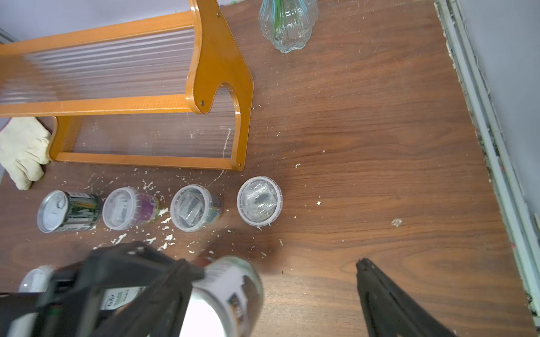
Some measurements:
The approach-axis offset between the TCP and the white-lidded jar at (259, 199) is 17cm.
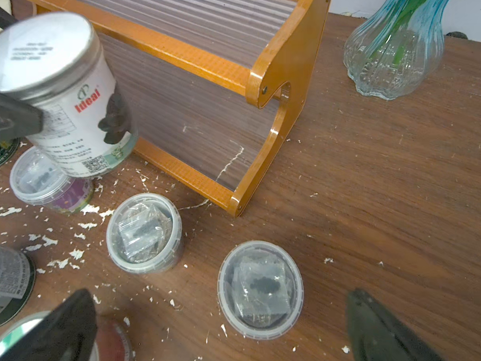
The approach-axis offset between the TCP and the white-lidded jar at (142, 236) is 13cm.
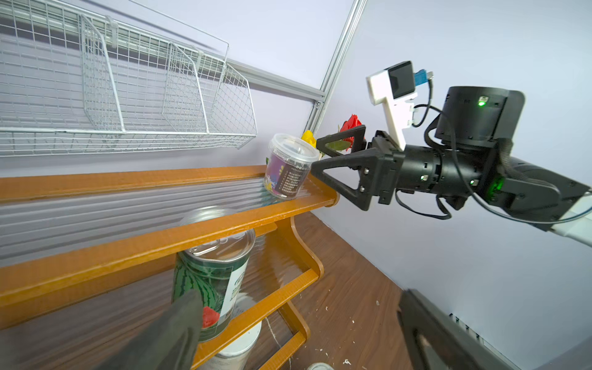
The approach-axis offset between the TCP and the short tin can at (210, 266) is 7cm.
